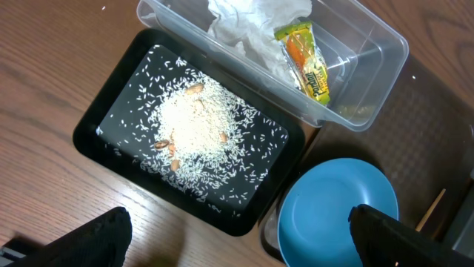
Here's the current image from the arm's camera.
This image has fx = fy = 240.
Counting pixel columns from the left edge, does the tray at pixel 114,133 come after the middle column?
no

Does hugging the right side of the frame give less or more clearance from the tray at pixel 114,133 than hugging the left side?
more

